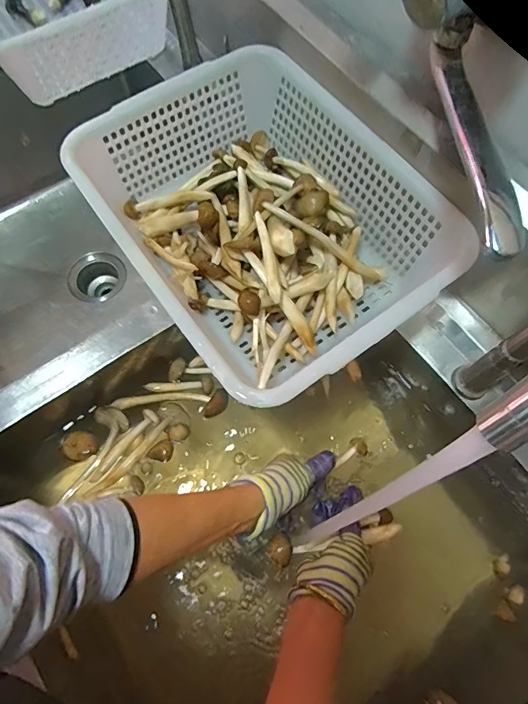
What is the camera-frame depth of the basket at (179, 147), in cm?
48.8
